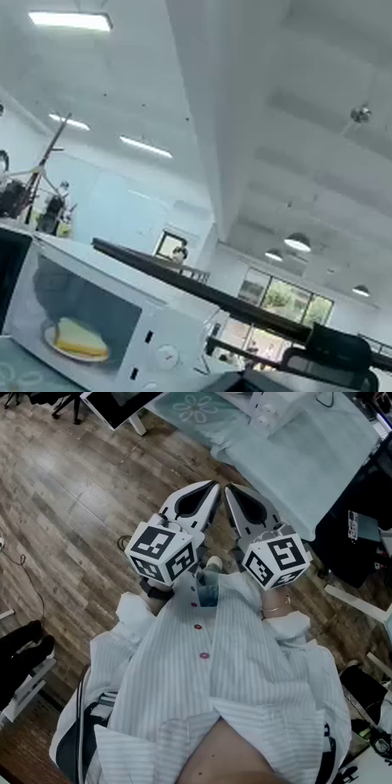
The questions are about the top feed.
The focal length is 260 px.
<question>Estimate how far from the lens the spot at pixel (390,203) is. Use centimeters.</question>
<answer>around 343.8 cm</answer>
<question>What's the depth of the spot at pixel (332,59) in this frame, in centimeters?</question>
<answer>around 235.0 cm</answer>
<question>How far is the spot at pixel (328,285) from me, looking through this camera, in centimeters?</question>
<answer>around 509.8 cm</answer>
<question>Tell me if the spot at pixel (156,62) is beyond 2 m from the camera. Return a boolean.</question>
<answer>true</answer>
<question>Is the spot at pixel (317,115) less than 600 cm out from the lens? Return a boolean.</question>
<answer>true</answer>
